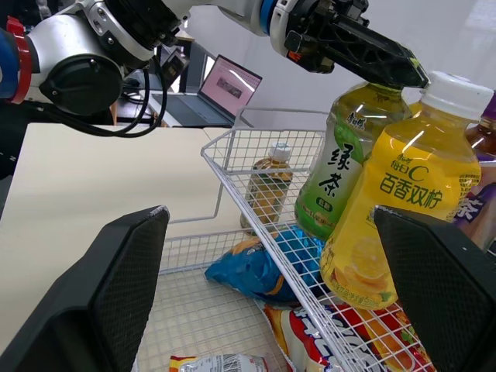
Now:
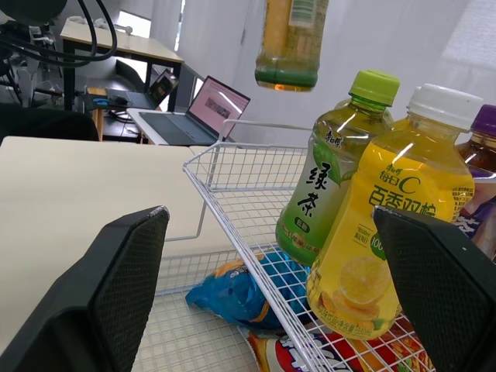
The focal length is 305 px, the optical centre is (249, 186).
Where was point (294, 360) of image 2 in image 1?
[306, 328]
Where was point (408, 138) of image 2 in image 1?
[419, 128]
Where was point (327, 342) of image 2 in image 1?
[336, 310]
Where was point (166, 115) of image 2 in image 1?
[178, 96]
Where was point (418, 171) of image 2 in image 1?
[427, 161]
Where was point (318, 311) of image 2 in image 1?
[331, 284]
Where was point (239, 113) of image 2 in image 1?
[252, 92]
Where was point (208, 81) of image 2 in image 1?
[219, 60]
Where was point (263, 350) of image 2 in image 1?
[278, 320]
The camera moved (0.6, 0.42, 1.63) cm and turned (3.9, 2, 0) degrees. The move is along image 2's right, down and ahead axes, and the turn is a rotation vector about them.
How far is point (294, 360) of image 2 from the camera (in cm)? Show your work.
Match in image 1: (306, 328)
Lens distortion: small
With the camera's turn undone = (306, 328) rotated by (-3.9, -2, 0) degrees = (297, 353)
Parallax in y = 353 - 360 = -7 px, too small to triangulate
Depth by eye ~ 24.6 cm
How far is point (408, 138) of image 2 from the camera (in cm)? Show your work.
Match in image 1: (419, 128)
Lens distortion: small
With the camera's turn undone = (419, 128) rotated by (-3.9, -2, 0) degrees = (404, 150)
Parallax in y = 150 - 138 = 12 px
Pixels from centre = 150 - 186 = -36 px
Depth = (focal length * move down - pixels from centre * move ahead) / parallax = (305 * 0.42 - (-36) * 1.63) / 12 = (128.1 - (-58.68)) / 12 = 186.78 / 12 = 15.6 cm
